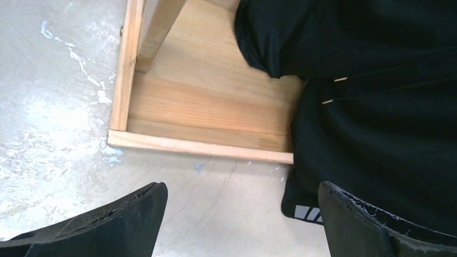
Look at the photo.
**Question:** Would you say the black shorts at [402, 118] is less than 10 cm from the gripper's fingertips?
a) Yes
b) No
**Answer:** b) No

